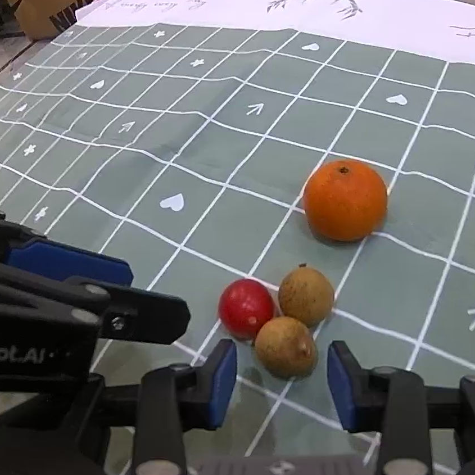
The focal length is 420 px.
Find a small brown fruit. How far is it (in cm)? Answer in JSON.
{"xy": [284, 344], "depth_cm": 17.6}
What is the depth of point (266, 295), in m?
0.194
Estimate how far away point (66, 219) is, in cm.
26.5
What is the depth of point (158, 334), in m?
0.145
